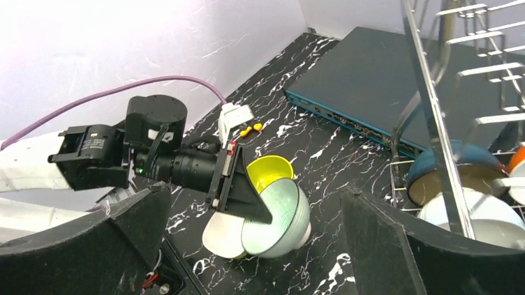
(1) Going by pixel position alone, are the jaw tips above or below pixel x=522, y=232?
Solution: In the photo, the jaw tips are above pixel x=522, y=232.
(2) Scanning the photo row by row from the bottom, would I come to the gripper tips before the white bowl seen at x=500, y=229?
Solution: No.
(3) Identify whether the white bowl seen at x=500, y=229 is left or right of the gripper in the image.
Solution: From what I can see, right.
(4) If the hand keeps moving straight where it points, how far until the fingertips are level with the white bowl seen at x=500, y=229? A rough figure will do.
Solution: The white bowl seen at x=500, y=229: 0.07 m.
